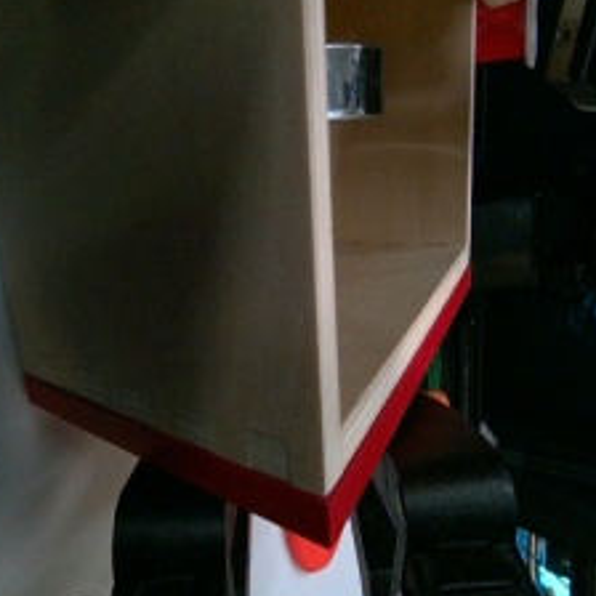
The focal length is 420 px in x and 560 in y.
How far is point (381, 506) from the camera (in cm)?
10.8
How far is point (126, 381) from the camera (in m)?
0.080
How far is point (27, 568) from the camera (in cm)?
11.2
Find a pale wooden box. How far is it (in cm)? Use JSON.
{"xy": [208, 262], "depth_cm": 6.2}
